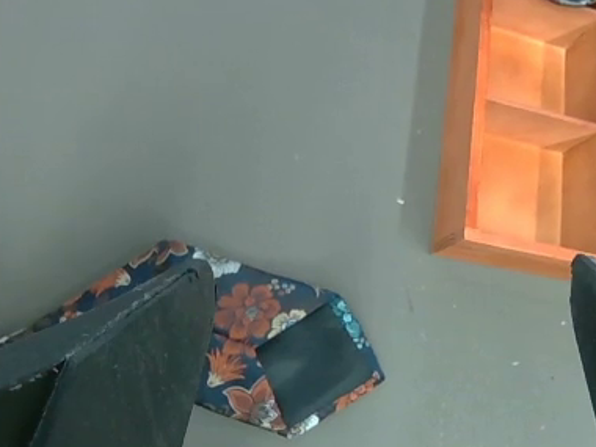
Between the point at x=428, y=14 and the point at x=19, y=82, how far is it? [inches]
10.0

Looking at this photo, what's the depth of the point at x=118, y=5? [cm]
37.0

